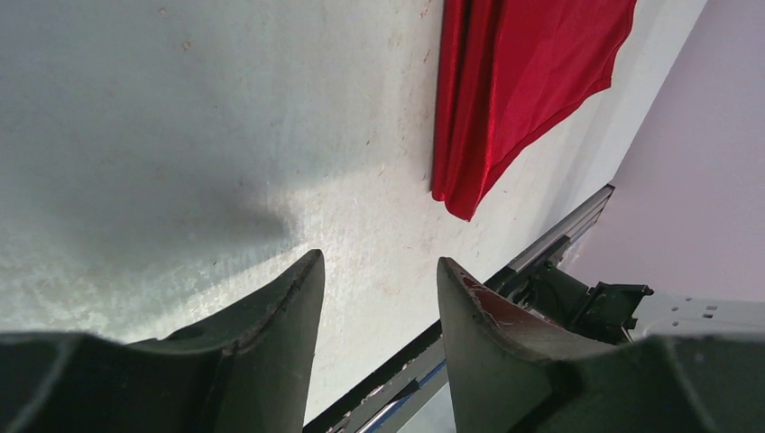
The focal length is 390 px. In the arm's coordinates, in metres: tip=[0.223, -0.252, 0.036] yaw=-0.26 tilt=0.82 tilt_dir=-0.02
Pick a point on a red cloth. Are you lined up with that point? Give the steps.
Red cloth: pixel (529, 50)
Spot straight below the gripper: (330, 229)
Gap right in the image ≈ 0.135 m
Gap up in the image ≈ 0.046 m
Image right, in the arm's axes = (cos(yaw), sin(yaw)) = (cos(-0.26), sin(-0.26)) = (0.966, -0.257)
Image up, in the arm's axes = (-sin(yaw), cos(yaw)) = (0.257, 0.966)
Move = gap right · image right + gap up · image up = 0.135 · (0.966, -0.257) + 0.046 · (0.257, 0.966) = (0.142, 0.010) m
Goal = tip + move = (0.223, -0.252) + (0.142, 0.010) = (0.365, -0.242) m
Distance to move = √(0.142² + 0.010²) = 0.142 m
Lined up (within 0.02 m)? 0.142 ≥ 0.02, so no
